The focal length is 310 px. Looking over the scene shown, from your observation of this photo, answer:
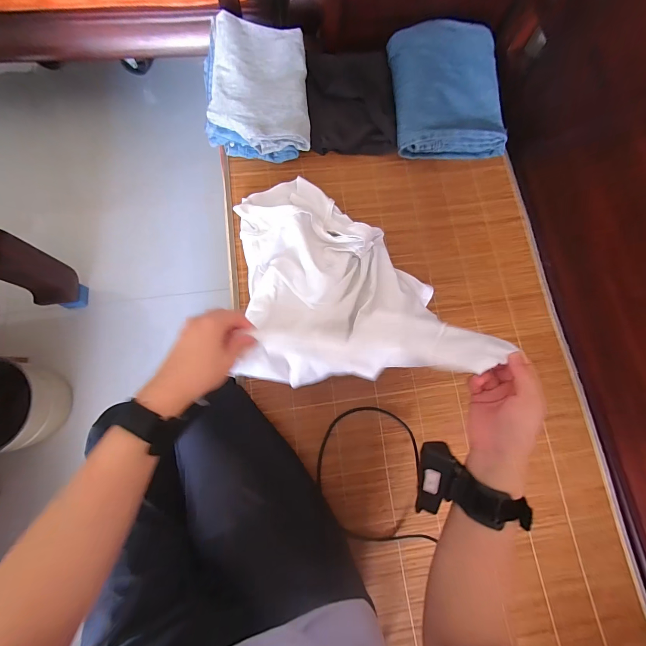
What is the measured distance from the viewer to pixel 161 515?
1.384ft

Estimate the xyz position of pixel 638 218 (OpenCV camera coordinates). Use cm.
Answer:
(44.0, -14.6, 43.7)

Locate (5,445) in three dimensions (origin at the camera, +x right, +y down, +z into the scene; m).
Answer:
(-0.710, 0.273, 0.702)

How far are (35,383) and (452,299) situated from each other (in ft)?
3.205

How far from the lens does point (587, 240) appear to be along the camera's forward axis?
1.703 ft

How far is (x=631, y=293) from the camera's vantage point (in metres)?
0.464

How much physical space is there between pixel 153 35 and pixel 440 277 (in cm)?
102.1

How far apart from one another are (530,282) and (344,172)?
42.5 cm

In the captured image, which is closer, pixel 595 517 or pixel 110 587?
pixel 110 587

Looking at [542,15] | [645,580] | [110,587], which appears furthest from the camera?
[542,15]

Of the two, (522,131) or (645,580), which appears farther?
(522,131)

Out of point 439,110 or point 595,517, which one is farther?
point 439,110

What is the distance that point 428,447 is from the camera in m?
0.331

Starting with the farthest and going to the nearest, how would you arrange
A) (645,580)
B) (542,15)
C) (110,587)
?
(542,15), (645,580), (110,587)

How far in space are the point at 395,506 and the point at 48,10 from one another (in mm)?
1306

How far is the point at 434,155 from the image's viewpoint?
65.5cm

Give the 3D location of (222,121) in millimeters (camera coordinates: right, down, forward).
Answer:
(-174, -349, 544)

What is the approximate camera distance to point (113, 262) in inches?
41.01

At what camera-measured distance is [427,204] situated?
0.641 m

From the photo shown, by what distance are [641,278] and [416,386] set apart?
0.354m

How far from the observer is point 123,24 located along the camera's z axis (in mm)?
826

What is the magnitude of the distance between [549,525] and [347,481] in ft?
1.063

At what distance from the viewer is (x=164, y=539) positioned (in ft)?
1.339
